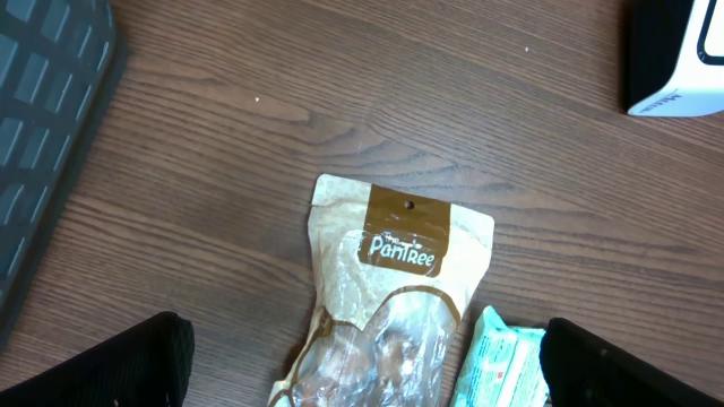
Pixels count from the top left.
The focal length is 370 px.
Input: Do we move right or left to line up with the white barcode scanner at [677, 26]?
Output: Right, as far as I can tell.
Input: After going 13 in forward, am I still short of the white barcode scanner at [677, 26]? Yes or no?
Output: no
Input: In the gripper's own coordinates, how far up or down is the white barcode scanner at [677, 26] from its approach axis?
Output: It's 2.8 in up.
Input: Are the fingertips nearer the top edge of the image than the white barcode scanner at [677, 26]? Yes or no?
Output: No.
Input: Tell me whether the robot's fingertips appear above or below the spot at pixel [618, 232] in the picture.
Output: In the picture, the robot's fingertips are below the spot at pixel [618, 232].
